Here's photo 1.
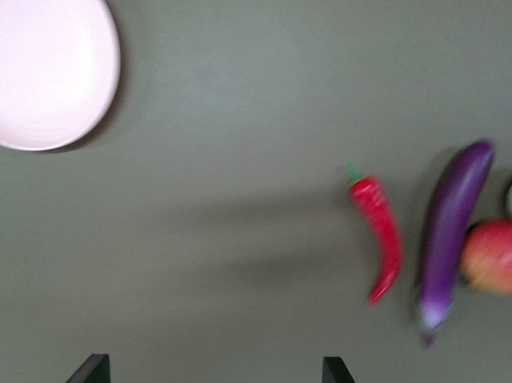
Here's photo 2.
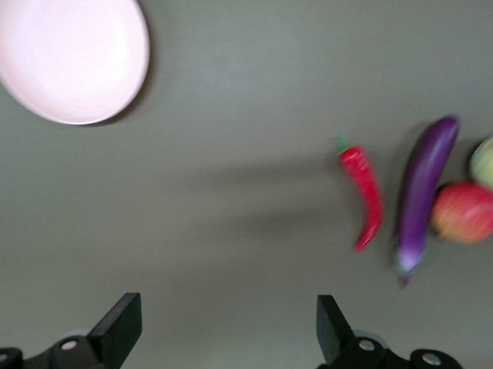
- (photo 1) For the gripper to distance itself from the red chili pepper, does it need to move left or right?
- Left
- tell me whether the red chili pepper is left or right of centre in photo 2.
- Right
